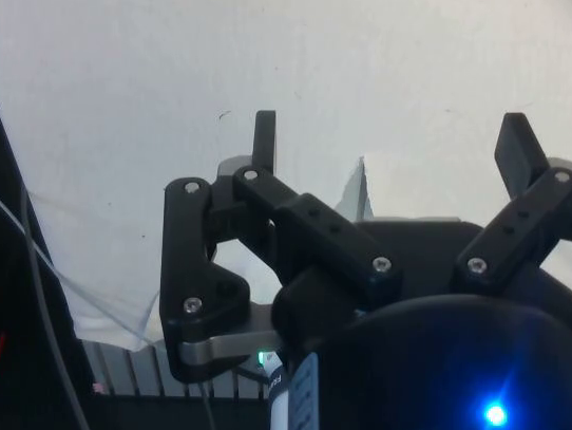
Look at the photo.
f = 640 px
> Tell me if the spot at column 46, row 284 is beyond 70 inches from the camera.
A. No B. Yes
A
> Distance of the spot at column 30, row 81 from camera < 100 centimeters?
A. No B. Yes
B
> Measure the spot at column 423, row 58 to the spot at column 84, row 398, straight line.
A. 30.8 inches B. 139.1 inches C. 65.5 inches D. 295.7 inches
A
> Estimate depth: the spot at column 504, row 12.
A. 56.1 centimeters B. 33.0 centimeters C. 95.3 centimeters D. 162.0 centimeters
A
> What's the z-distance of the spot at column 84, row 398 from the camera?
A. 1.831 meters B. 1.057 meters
B
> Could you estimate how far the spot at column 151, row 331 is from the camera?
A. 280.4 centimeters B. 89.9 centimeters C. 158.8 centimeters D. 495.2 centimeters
B
